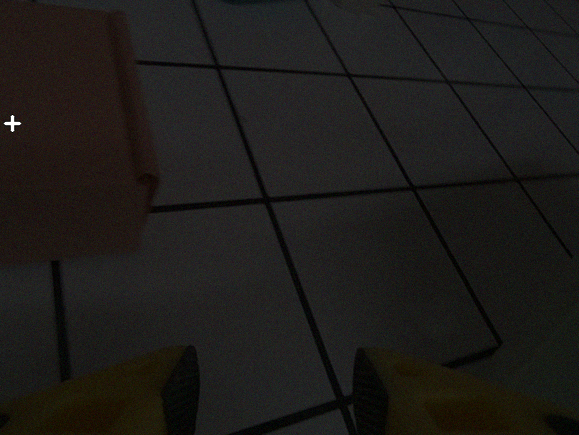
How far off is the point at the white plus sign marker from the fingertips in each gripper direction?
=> 9.1 cm to the left, 2.9 cm up, 8.1 cm forward
